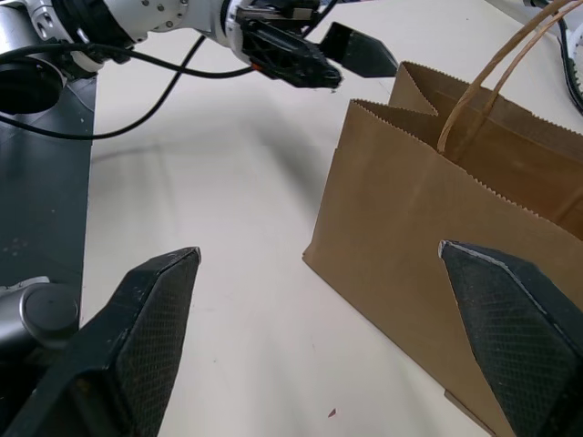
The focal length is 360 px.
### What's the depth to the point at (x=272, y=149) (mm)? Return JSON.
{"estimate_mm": 382}

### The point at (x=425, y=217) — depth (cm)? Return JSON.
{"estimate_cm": 18.8}

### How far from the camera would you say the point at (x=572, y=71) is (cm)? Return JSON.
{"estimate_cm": 51.5}

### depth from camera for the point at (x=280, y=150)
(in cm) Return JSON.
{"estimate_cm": 38.2}

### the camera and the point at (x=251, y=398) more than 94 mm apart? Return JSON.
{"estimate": true}

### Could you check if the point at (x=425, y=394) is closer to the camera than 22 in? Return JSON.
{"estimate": true}

